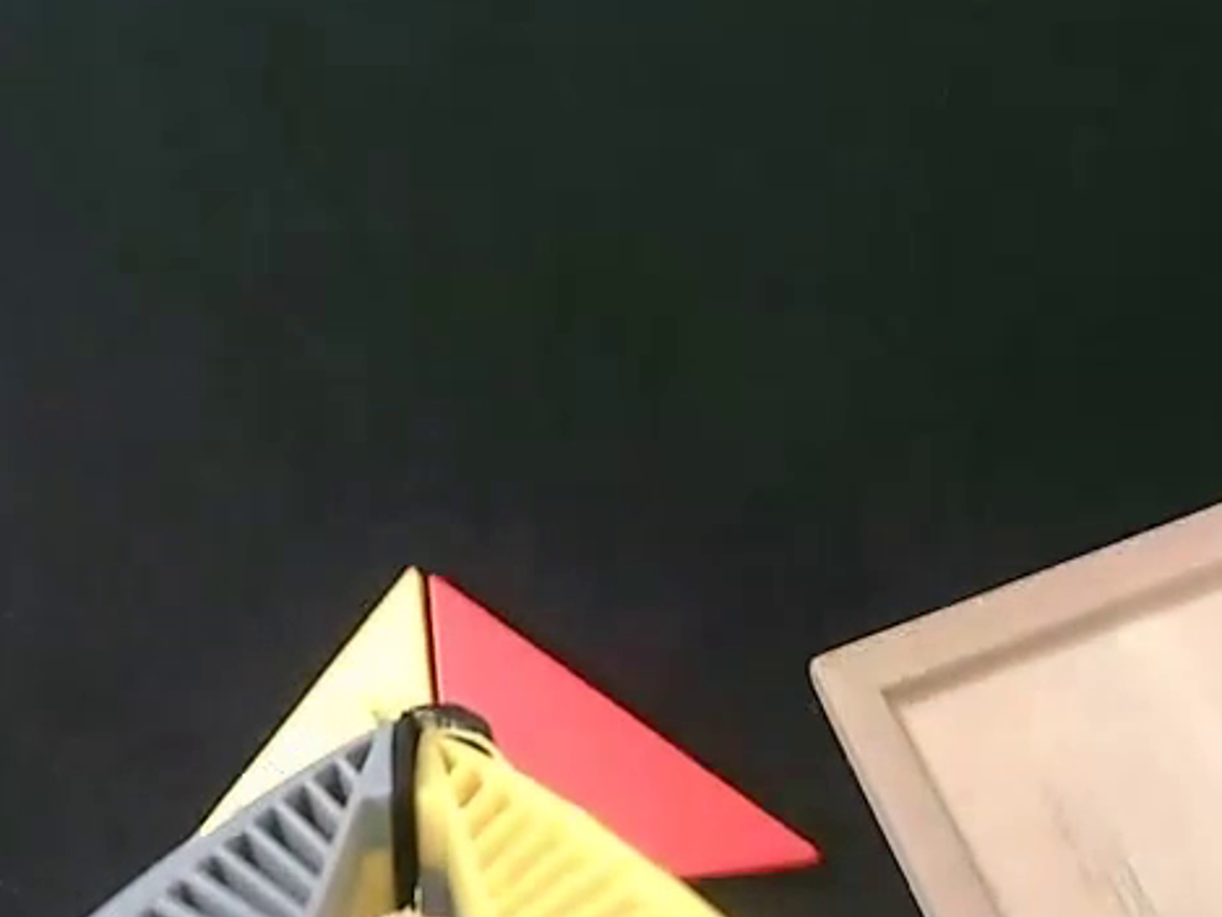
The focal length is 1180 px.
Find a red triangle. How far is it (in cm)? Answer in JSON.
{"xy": [558, 728], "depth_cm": 22.8}
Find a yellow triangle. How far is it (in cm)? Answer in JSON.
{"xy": [379, 676], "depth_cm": 24.1}
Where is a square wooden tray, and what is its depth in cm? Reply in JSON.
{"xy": [1085, 748], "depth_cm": 21.1}
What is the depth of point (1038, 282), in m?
0.24
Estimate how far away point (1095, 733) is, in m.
0.21
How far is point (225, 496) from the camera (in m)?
0.27
